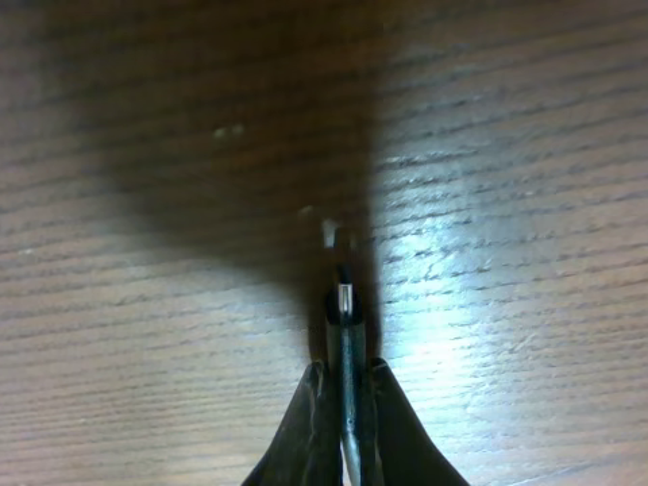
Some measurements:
Let me know the depth of the point at (218, 416).
Answer:
11.2 centimetres from the camera.
Are the camera and the point at (182, 447) separated by more than 6.3 centimetres? Yes or no?
Answer:
yes
Is it the point at (338, 300) or the point at (475, 97) that's closer to the camera?
Answer:
Should be the point at (475, 97).
What distance is the point at (606, 212) from the camera at?
Answer:
7.2 centimetres from the camera.
Could you estimate how far the point at (35, 172) is from the camera?
Answer:
Roughly 6.8 centimetres.
The point at (475, 97) and the point at (35, 172): distance?
Answer:
Around 6.7 centimetres, point to point.
In three-dimensional space, how far apart are the point at (218, 416) and the point at (85, 249)?
Answer:
I'd say 5.7 centimetres.
Tell me if the point at (85, 249) is beyond 20 centimetres from the camera. Yes or no?
Answer:
no
